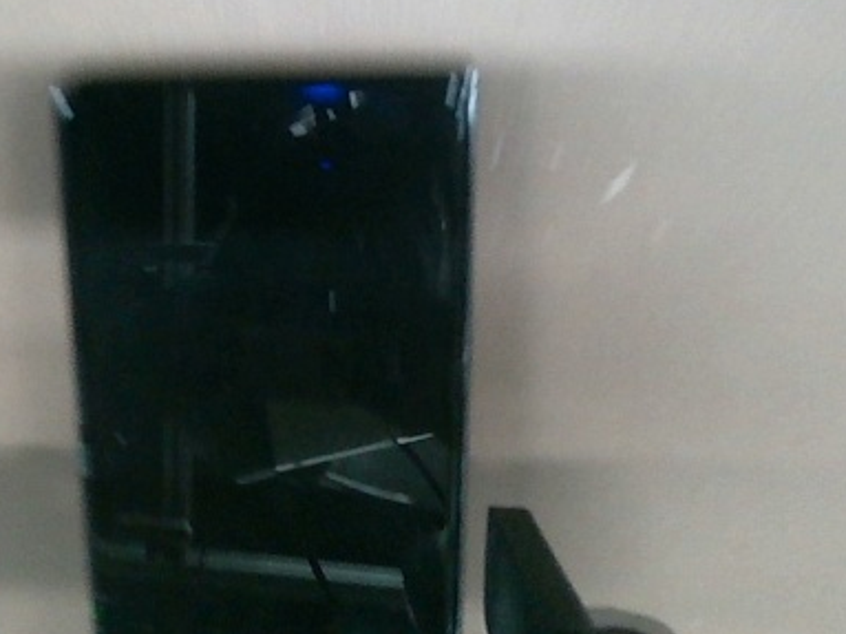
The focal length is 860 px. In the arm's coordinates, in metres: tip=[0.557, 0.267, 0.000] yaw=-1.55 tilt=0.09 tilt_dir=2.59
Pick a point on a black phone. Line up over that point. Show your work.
Black phone: pixel (261, 389)
Going straight down, the gripper lands at: (243, 526)
Offset right in the image ≈ 0.005 m
Offset up in the image ≈ 0.030 m
Image right, in the arm's axes = (cos(yaw), sin(yaw)) = (cos(-1.55), sin(-1.55)) = (0.021, -1.000)
Image up, in the arm's axes = (-sin(yaw), cos(yaw)) = (1.000, 0.021)
Move = offset right × image right + offset up × image up = 0.005 × (0.021, -1.000) + 0.030 × (1.000, 0.021) = (0.030, -0.004) m
Target = tip + move = (0.557, 0.267) + (0.030, -0.004) = (0.587, 0.263) m
Distance to move = √(0.030² + (-0.004)²) = 0.030 m
Lined up to begin with (within 0.02 m)? 0.030 ≥ 0.02, so no
